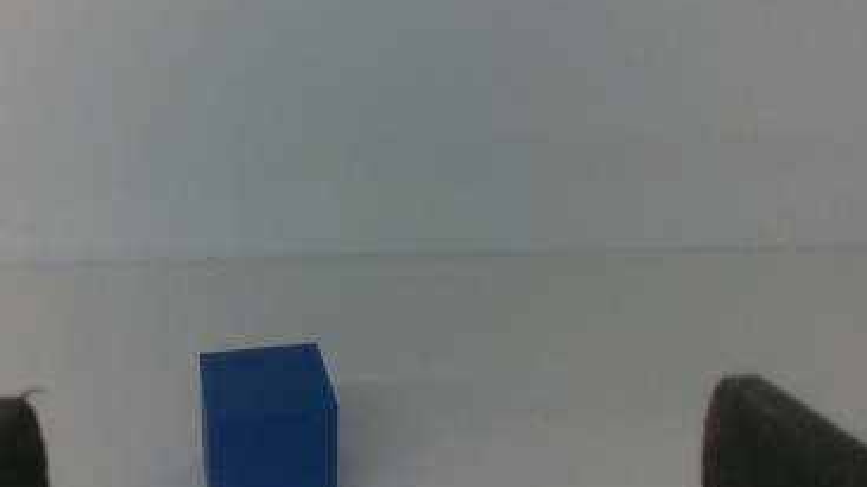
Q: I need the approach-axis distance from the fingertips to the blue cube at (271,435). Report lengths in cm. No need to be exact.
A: 25 centimetres.
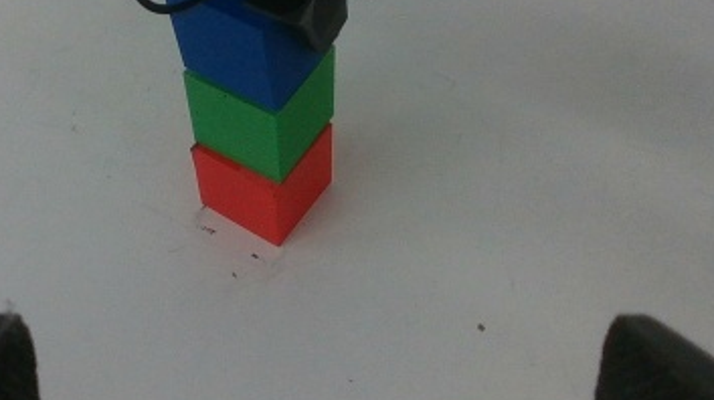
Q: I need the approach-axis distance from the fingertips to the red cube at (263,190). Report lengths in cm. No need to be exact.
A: 30 centimetres.
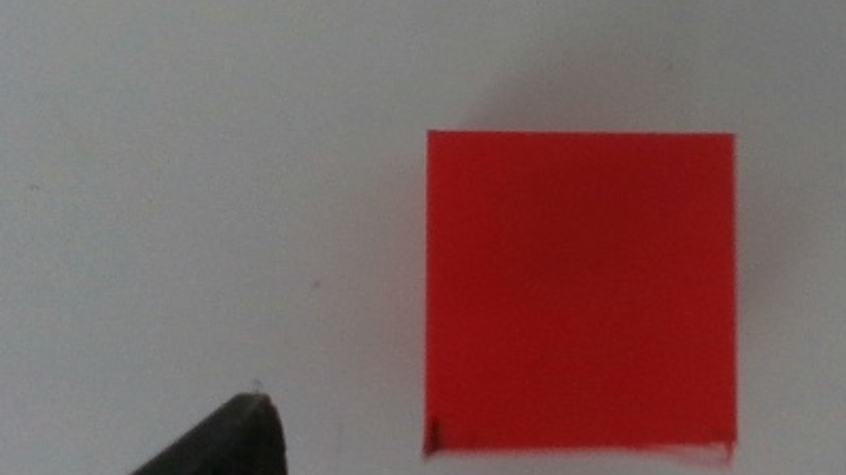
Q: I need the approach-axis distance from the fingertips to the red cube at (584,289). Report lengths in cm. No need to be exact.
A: 4 centimetres.
